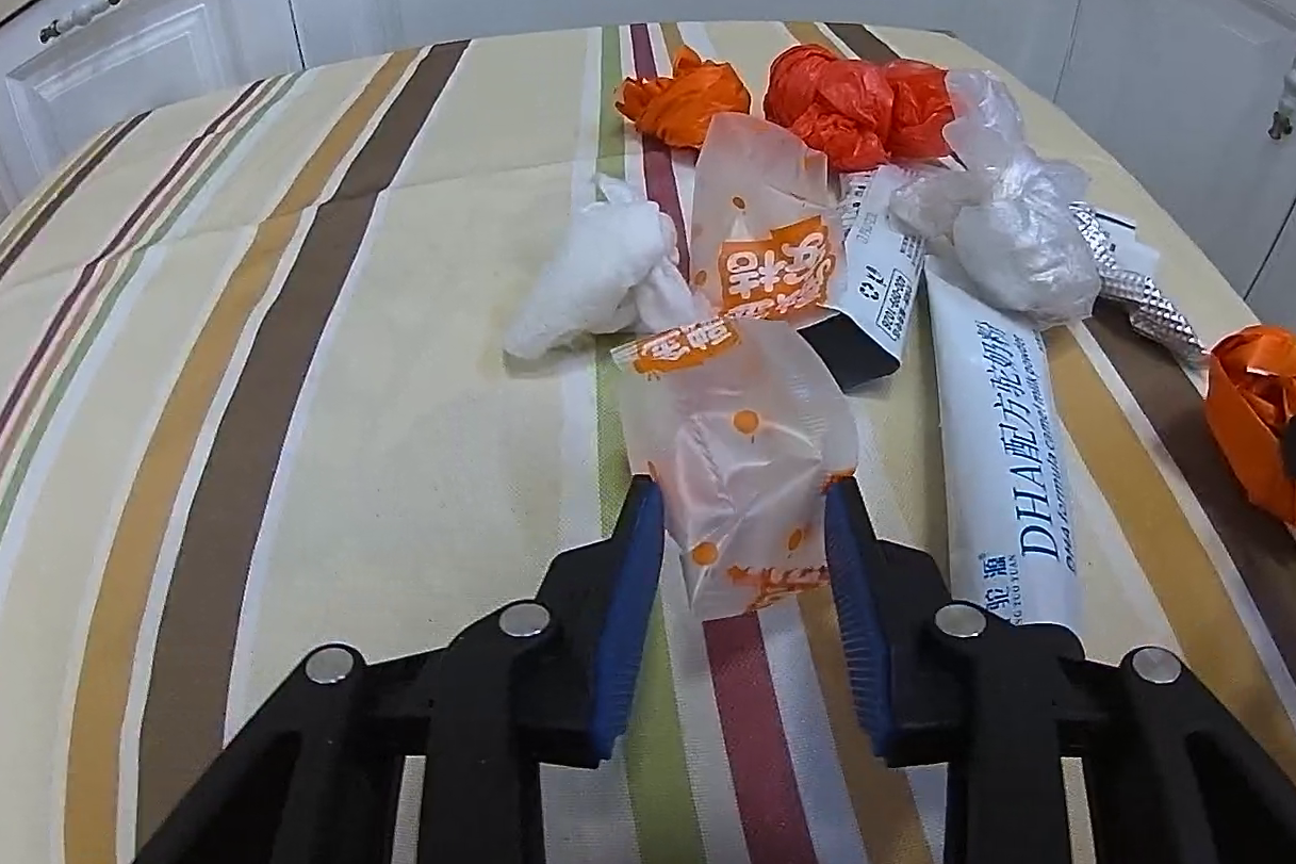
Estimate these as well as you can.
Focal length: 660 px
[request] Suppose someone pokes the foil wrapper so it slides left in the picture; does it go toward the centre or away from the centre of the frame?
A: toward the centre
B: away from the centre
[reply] A
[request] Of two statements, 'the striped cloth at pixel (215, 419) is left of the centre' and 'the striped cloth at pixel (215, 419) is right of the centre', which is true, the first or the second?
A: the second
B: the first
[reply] B
